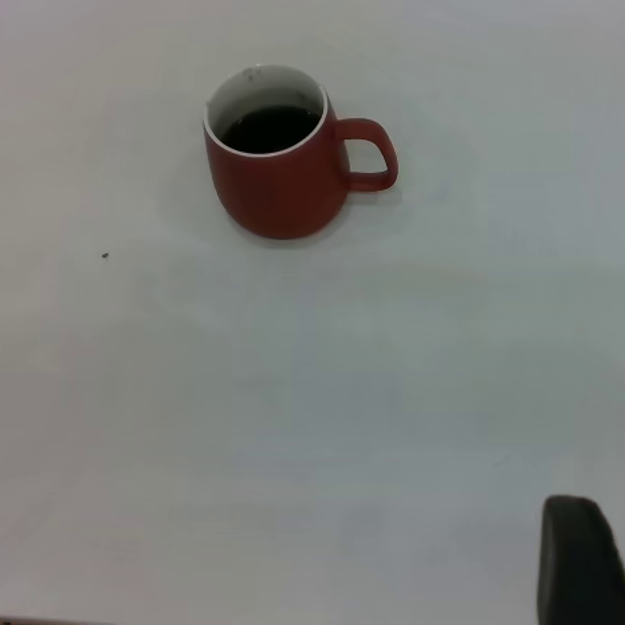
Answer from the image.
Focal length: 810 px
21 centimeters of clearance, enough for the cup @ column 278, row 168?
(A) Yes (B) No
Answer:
A
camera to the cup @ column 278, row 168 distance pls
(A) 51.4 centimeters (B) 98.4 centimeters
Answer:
A
